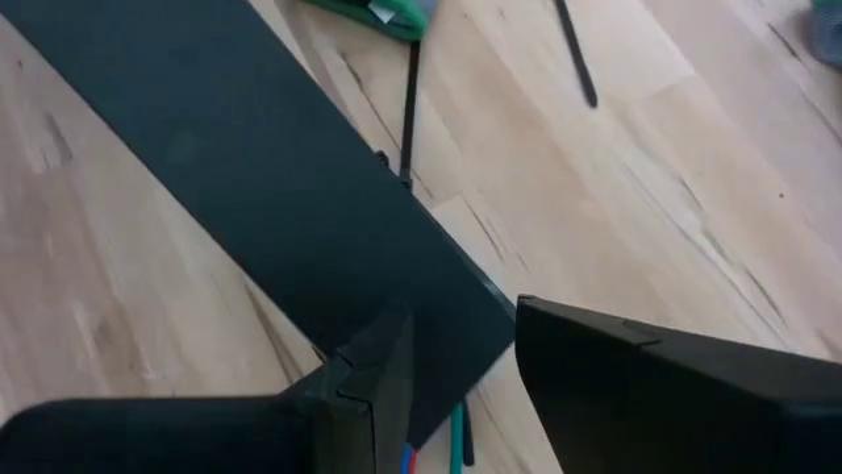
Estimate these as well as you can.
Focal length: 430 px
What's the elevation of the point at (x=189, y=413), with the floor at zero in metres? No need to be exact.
0.15 m

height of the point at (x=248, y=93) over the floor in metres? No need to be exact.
0.08 m

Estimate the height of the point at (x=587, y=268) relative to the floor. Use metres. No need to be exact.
0.00 m

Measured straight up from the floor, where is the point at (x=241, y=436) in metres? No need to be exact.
0.15 m

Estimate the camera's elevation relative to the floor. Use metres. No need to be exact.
0.19 m

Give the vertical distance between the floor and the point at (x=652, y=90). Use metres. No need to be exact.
0.00 m

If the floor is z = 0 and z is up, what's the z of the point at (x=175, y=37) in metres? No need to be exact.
0.09 m

